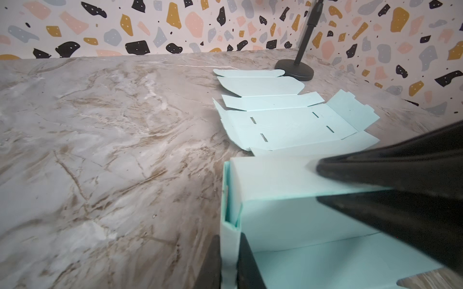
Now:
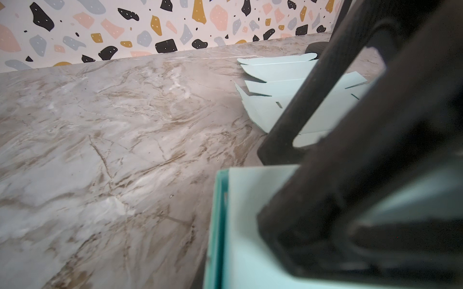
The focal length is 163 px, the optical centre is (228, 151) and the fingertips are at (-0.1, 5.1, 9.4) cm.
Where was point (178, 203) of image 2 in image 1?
[161, 223]
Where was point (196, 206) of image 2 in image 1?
[180, 224]
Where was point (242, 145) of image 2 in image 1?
[221, 161]
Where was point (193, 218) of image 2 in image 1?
[177, 237]
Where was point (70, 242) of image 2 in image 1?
[43, 275]
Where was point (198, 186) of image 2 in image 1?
[180, 204]
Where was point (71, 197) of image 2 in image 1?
[39, 224]
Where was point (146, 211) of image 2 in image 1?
[129, 233]
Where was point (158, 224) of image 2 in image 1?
[142, 246]
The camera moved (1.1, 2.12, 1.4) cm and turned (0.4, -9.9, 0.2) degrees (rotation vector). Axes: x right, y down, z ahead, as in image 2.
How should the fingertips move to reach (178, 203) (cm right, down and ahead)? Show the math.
Match in image 1: (161, 223)
Lens distortion: small, but non-square pixels can throw off triangulation
Estimated depth ≈ 15.7 cm
Right of the camera ≈ -4.8 cm
Down from the camera ≈ 4.6 cm
Offset = (right, down, depth) − fingertips = (-4.8, 4.6, 15.7) − (-0.1, 5.1, 9.4) = (-4.7, -0.5, 6.3) cm
Would the fingertips close on that exact spot? no
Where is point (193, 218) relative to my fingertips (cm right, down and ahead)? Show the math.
Match in image 1: (177, 237)
Lens distortion: small, but non-square pixels can throw off triangulation
Estimated depth ≈ 14.8 cm
Right of the camera ≈ -3.2 cm
Down from the camera ≈ 5.7 cm
Offset = (right, down, depth) − fingertips = (-3.2, 5.7, 14.8) − (-0.1, 5.1, 9.4) = (-3.1, 0.6, 5.4) cm
Would the fingertips close on that exact spot? no
